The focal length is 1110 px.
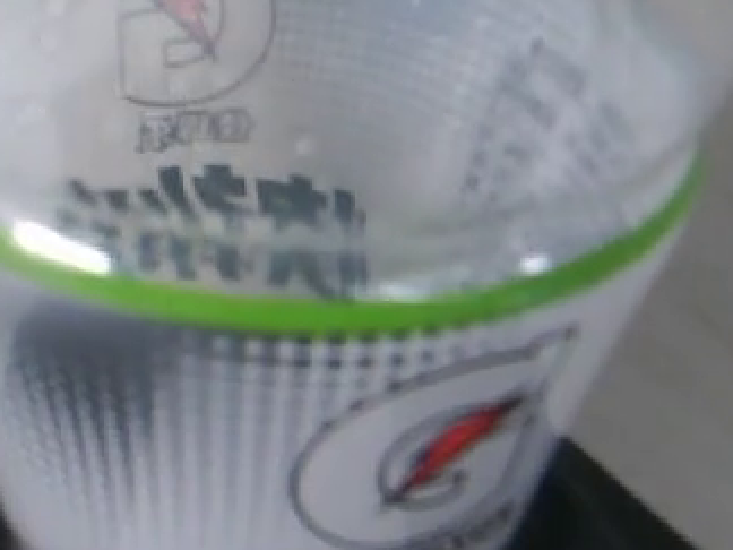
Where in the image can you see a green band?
(292, 315)

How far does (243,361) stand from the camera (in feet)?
0.228

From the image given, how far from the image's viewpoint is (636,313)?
154 millimetres

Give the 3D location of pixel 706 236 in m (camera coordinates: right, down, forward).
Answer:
(0.043, -0.005, 0.146)

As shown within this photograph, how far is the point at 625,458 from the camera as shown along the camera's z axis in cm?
17.3

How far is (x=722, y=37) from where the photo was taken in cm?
12.8

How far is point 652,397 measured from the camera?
16.4cm

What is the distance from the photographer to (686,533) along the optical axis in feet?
0.594

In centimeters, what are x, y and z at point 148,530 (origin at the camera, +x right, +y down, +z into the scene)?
(-1.6, 1.8, 7.9)

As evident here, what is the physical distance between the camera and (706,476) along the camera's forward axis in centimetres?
17.3

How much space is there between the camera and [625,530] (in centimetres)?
9.8

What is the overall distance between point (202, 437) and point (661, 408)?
107 millimetres

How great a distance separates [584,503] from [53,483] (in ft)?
0.154
